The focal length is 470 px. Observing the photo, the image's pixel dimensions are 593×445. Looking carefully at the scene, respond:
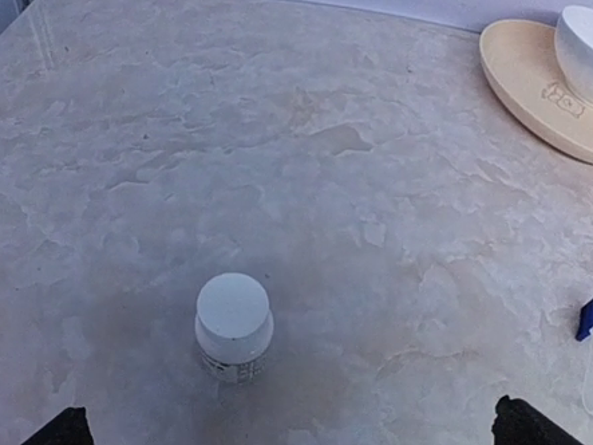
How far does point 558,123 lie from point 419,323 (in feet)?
0.785

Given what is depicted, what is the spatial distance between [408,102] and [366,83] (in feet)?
0.123

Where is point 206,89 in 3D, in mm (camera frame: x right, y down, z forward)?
(-68, -100, 343)

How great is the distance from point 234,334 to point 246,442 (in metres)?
0.067

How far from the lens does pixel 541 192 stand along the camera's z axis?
0.317 m

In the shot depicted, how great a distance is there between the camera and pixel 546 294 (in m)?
0.266

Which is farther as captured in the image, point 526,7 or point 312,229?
point 526,7

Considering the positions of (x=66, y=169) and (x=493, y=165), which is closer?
(x=66, y=169)

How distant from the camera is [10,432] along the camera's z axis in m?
0.188

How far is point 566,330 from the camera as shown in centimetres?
25.3

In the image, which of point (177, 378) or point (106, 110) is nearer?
point (177, 378)

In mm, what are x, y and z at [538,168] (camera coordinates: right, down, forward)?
(188, -40, 333)

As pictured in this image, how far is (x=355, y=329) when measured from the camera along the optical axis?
24.4 cm

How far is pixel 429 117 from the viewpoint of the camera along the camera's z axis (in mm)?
350

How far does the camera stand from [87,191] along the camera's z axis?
277 millimetres

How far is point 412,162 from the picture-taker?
31.9 centimetres

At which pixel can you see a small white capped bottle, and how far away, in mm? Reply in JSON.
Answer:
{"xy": [230, 327], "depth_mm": 176}

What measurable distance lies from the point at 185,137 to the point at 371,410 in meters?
0.209
